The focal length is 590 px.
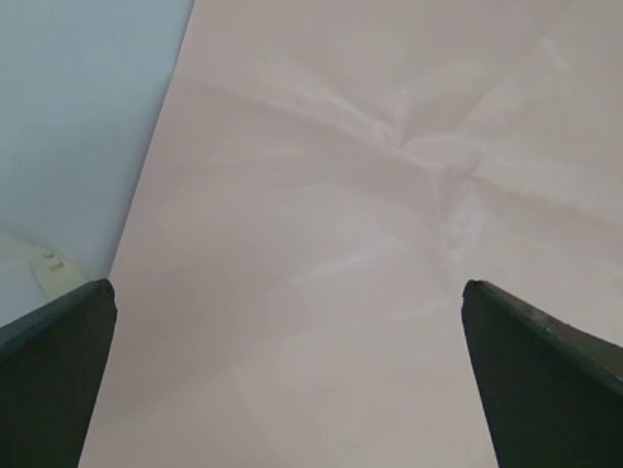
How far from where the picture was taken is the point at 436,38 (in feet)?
1.121

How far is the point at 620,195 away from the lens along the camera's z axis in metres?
0.370

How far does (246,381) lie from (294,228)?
0.092 m

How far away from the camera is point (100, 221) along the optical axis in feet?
1.063

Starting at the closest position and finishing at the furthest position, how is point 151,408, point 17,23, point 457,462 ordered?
point 17,23 < point 151,408 < point 457,462

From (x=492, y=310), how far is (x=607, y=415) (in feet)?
0.156

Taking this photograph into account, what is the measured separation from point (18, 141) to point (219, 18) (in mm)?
127

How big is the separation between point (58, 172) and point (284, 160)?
0.408 ft

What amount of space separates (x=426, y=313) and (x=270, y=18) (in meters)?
0.192

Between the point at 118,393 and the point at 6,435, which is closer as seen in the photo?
the point at 6,435

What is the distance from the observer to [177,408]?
338 millimetres

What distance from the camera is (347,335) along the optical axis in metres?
0.350

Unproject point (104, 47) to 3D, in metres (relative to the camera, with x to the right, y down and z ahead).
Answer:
(-0.112, -0.101, 0.314)

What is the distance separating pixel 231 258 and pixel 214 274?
1.3cm

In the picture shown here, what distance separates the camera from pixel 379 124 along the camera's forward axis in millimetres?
341

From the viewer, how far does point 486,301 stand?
0.134 m

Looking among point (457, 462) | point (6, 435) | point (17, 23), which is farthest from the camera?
point (457, 462)

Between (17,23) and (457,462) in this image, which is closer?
(17,23)

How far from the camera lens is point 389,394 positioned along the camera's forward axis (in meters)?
0.357

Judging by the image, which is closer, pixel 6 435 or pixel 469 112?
pixel 6 435

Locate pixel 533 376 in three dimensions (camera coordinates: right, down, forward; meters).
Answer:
(0.040, 0.026, 0.108)

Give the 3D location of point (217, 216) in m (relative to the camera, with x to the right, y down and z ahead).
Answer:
(-0.053, -0.010, 0.331)

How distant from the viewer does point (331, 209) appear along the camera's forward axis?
341 millimetres
